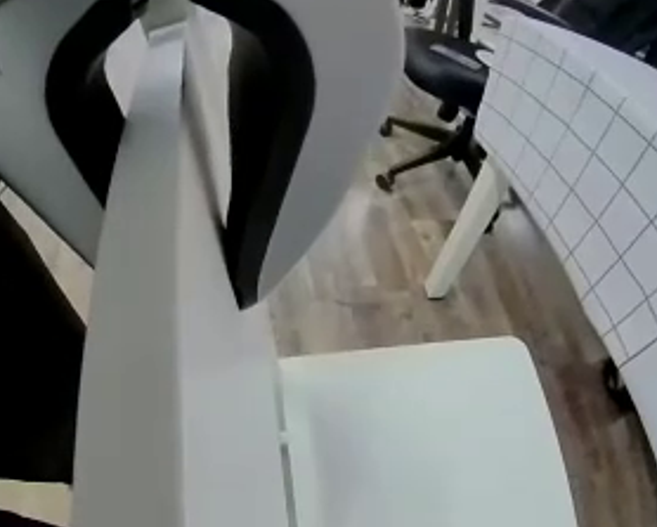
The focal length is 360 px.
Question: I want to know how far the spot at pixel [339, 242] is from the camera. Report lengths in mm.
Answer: Approx. 1234 millimeters.

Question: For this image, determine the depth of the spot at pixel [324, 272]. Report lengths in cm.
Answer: Approx. 114.0 centimeters.

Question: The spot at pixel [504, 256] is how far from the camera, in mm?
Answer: Approx. 1312 millimeters.

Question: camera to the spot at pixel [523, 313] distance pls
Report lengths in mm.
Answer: Approx. 1163 millimeters.

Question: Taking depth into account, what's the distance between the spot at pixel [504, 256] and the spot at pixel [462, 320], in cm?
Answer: Approx. 36.9 centimeters.

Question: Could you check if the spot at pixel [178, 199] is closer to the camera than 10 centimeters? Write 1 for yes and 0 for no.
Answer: 1

